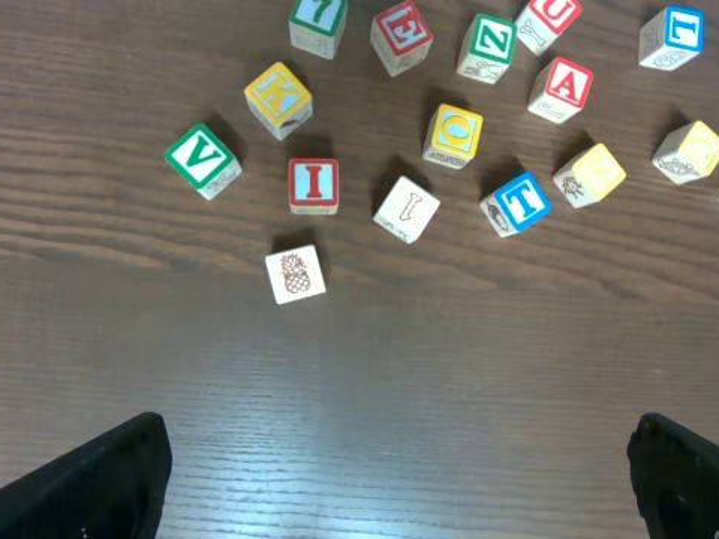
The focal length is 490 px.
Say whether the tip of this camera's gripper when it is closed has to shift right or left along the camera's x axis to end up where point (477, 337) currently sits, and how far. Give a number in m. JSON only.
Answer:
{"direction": "right", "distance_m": 0.076}

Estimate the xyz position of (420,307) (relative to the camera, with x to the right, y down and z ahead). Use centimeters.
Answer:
(4.2, 2.6, 33.3)

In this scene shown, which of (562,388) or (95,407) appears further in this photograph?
(562,388)

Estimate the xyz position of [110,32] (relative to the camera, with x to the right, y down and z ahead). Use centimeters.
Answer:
(-16.1, -15.4, 32.6)

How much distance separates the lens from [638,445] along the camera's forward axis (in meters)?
0.088

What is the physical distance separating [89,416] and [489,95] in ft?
1.119

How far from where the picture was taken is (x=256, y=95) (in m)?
0.301

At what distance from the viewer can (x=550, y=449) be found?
33.5cm

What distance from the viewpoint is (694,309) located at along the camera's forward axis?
13.78 inches

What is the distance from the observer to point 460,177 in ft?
1.116

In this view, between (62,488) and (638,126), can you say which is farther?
(638,126)

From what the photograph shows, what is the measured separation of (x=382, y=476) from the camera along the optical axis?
0.325 metres

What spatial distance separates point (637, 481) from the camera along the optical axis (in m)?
0.088

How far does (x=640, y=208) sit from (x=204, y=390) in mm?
335

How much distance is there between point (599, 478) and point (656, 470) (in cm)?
30.7

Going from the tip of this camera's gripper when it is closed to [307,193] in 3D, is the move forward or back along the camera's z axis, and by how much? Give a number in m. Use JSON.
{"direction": "forward", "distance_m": 0.205}

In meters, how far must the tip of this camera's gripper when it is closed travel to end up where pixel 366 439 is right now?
0.243

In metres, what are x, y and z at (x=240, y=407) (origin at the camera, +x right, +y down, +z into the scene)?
(-0.076, 0.089, 0.320)

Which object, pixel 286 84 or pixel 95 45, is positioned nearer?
pixel 286 84

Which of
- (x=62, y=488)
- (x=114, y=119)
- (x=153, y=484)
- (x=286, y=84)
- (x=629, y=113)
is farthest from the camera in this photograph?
(x=629, y=113)

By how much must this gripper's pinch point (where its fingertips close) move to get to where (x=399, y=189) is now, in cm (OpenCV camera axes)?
(1.9, -8.4, 21.0)

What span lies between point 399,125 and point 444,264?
0.335 ft

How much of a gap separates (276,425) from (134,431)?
0.244 metres

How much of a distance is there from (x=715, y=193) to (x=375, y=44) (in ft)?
0.931

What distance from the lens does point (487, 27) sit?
31.6 centimetres

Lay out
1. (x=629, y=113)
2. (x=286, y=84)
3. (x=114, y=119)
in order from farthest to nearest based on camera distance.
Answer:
(x=629, y=113) → (x=114, y=119) → (x=286, y=84)

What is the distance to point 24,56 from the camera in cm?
32.1
